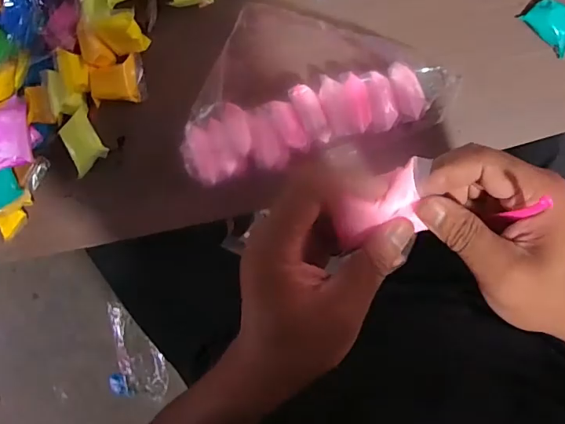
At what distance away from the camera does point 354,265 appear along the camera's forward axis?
0.27 meters

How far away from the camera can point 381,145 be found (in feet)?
1.55

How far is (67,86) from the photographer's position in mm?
475

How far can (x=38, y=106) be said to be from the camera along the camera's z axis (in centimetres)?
48.7

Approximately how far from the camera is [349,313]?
0.862 feet

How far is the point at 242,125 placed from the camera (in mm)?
432

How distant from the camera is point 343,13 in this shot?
457mm

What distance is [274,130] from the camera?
16.79 inches

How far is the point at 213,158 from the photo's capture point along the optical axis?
43.8cm
